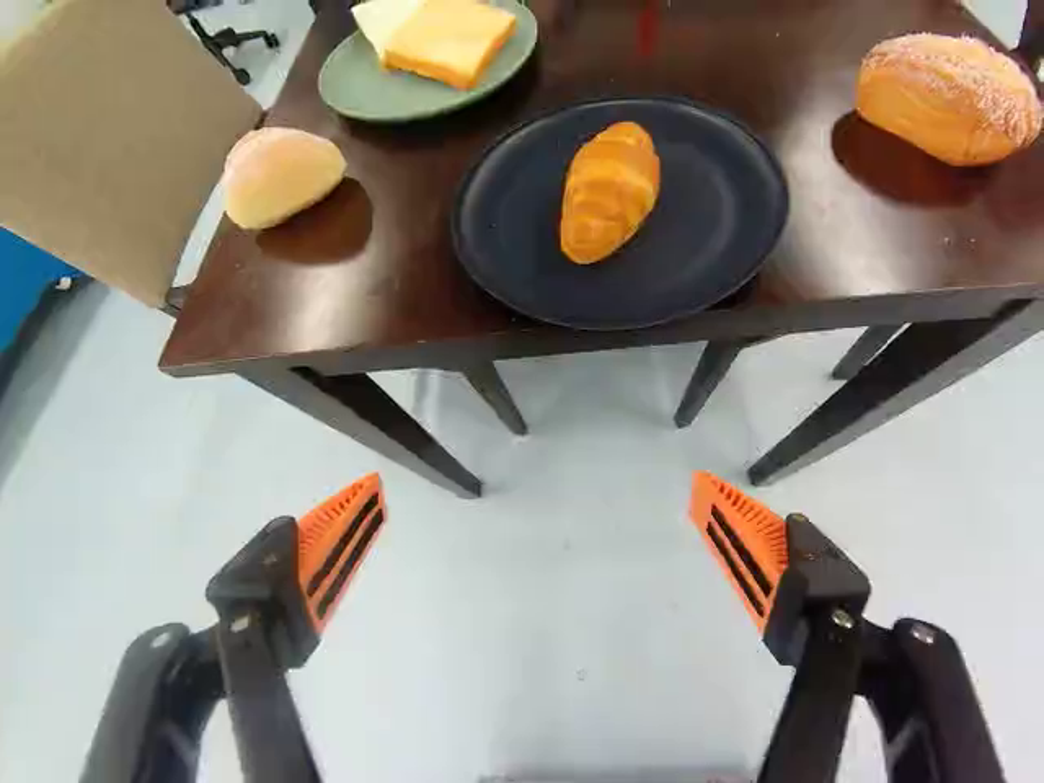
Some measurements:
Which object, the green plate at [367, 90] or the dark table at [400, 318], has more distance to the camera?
Farther: the green plate
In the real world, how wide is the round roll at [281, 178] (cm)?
Probably around 9.9 cm.
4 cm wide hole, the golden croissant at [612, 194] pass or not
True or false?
false
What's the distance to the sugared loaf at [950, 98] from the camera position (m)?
0.246 m, roughly.
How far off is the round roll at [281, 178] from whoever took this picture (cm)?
30.3 cm or so.
